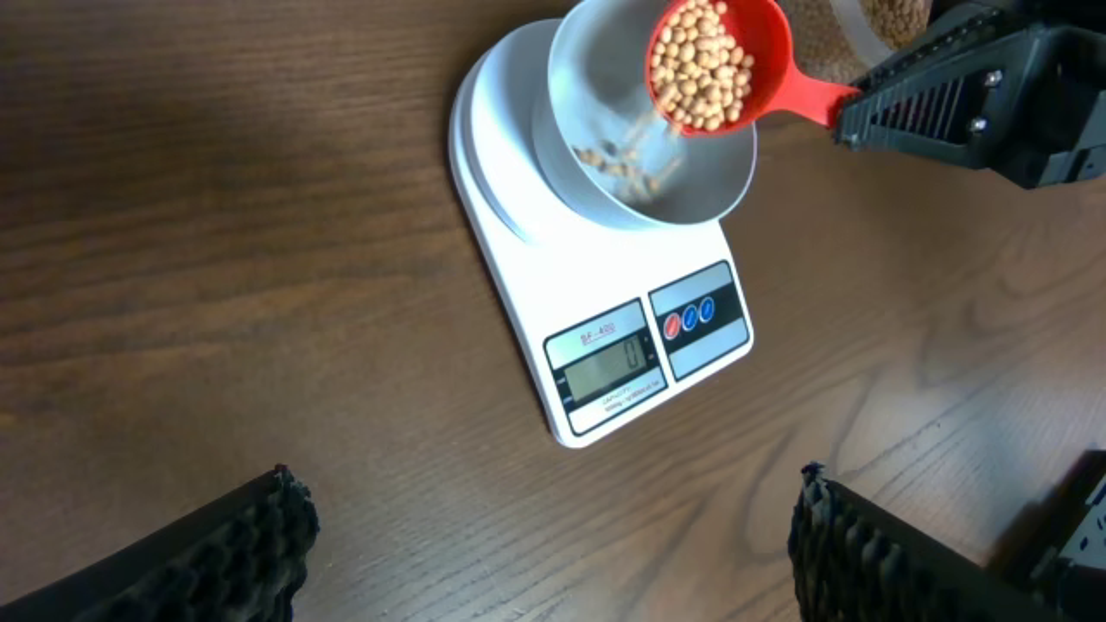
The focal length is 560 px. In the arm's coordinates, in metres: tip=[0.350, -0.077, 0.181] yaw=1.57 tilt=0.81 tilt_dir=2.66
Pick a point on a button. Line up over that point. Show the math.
Button: pixel (674, 318)
Where the gripper would land: (375, 470)
Gap right in the image ≈ 0.159 m
Gap up in the image ≈ 0.086 m
Image right, in the arm's axes = (cos(yaw), sin(yaw)) = (cos(1.57), sin(1.57)) = (0.001, 1.000)
Image up, in the arm's axes = (-sin(yaw), cos(yaw)) = (-1.000, 0.001)
Move = gap right · image right + gap up · image up = 0.159 · (0.001, 1.000) + 0.086 · (-1.000, 0.001) = (-0.086, 0.159) m
Goal = tip + move = (0.350, -0.077) + (-0.086, 0.159) = (0.264, 0.082) m
Length of the move = √((-0.086)² + 0.159²) = 0.181 m
Lined up already (within 0.02 m)? 0.181 ≥ 0.02, so no
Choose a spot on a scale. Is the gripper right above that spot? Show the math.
Scale: pixel (624, 299)
Where the gripper would land: (375, 470)
Gap right in the image ≈ 0.123 m
Gap up in the image ≈ 0.092 m
Image right, in the arm's axes = (cos(yaw), sin(yaw)) = (cos(1.57), sin(1.57)) = (0.001, 1.000)
Image up, in the arm's axes = (-sin(yaw), cos(yaw)) = (-1.000, 0.001)
Move = gap right · image right + gap up · image up = 0.123 · (0.001, 1.000) + 0.092 · (-1.000, 0.001) = (-0.092, 0.123) m
Goal = tip + move = (0.350, -0.077) + (-0.092, 0.123) = (0.258, 0.046) m
Length of the move = √((-0.092)² + 0.123²) = 0.154 m
Lined up (within 0.02 m)? 0.154 ≥ 0.02, so no
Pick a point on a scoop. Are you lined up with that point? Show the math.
Scoop: pixel (788, 92)
Where the gripper would land: (375, 470)
Gap right in the image ≈ 0.148 m
Gap up in the image ≈ 0.169 m
Image right, in the arm's axes = (cos(yaw), sin(yaw)) = (cos(1.57), sin(1.57)) = (0.001, 1.000)
Image up, in the arm's axes = (-sin(yaw), cos(yaw)) = (-1.000, 0.001)
Move = gap right · image right + gap up · image up = 0.148 · (0.001, 1.000) + 0.169 · (-1.000, 0.001) = (-0.169, 0.148) m
Goal = tip + move = (0.350, -0.077) + (-0.169, 0.148) = (0.181, 0.071) m
Length of the move = √((-0.169)² + 0.148²) = 0.225 m
Lined up (within 0.02 m)? 0.225 ≥ 0.02, so no
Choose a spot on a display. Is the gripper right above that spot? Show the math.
Display: pixel (616, 361)
Where the gripper would land: (375, 470)
Gap right in the image ≈ 0.120 m
Gap up in the image ≈ 0.058 m
Image right, in the arm's axes = (cos(yaw), sin(yaw)) = (cos(1.57), sin(1.57)) = (0.001, 1.000)
Image up, in the arm's axes = (-sin(yaw), cos(yaw)) = (-1.000, 0.001)
Move = gap right · image right + gap up · image up = 0.120 · (0.001, 1.000) + 0.058 · (-1.000, 0.001) = (-0.058, 0.120) m
Goal = tip + move = (0.350, -0.077) + (-0.058, 0.120) = (0.292, 0.043) m
Length of the move = √((-0.058)² + 0.120²) = 0.133 m
Lined up (within 0.02 m)? 0.133 ≥ 0.02, so no
